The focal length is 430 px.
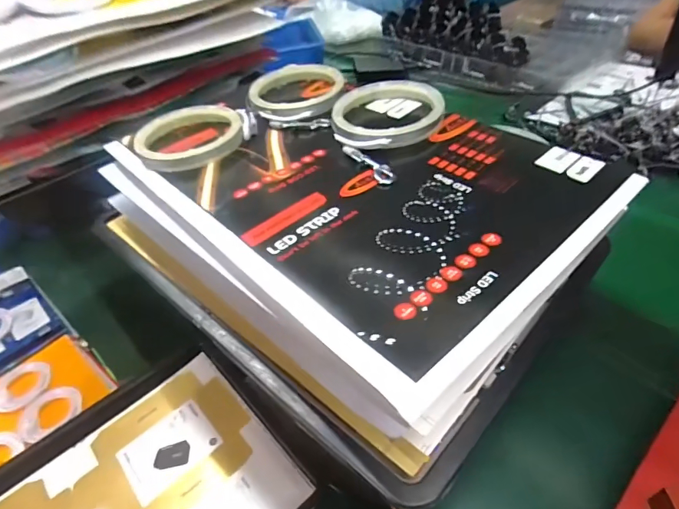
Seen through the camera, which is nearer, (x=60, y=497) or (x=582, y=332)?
(x=582, y=332)

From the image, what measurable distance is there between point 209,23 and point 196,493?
0.74 meters

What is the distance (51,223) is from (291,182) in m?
1.85

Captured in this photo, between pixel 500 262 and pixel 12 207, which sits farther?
pixel 12 207

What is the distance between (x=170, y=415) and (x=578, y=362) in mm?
593

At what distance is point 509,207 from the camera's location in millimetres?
372

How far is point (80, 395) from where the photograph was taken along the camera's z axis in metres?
1.02

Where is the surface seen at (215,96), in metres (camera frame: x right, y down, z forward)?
(-0.242, -0.308, 0.837)

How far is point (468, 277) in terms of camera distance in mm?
318

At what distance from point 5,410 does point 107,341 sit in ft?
1.45

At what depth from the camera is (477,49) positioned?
97.3cm

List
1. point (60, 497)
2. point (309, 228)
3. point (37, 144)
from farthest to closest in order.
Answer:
point (37, 144)
point (60, 497)
point (309, 228)

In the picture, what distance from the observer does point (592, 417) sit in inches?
15.40

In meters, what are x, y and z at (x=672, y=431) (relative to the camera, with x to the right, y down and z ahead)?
(0.259, 0.137, 0.342)

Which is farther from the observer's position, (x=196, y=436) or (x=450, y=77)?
(x=450, y=77)

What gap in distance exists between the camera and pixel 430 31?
1023mm

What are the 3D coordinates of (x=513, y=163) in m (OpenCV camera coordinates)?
(0.164, -0.086, 0.412)

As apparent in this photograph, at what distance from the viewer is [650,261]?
679 millimetres

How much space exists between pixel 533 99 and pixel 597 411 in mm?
640

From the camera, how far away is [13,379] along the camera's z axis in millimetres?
1061

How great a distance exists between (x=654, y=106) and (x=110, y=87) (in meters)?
0.94

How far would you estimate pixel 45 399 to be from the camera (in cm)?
100.8

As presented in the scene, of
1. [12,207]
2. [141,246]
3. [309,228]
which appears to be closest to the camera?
[309,228]
